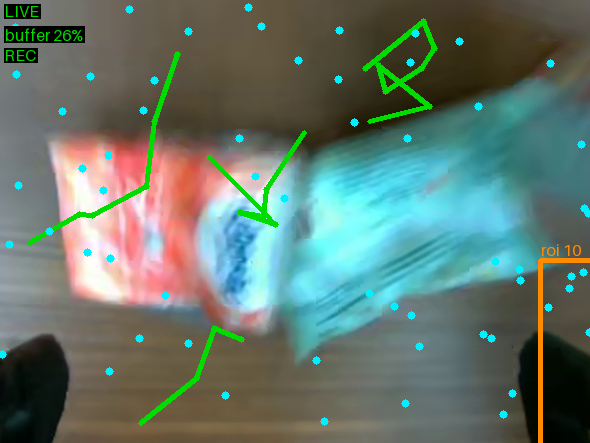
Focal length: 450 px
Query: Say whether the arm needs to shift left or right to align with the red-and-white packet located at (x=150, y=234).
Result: left
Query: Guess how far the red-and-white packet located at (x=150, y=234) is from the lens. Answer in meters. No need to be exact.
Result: 0.14 m
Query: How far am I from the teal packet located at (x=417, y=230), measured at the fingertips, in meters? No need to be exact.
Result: 0.09 m
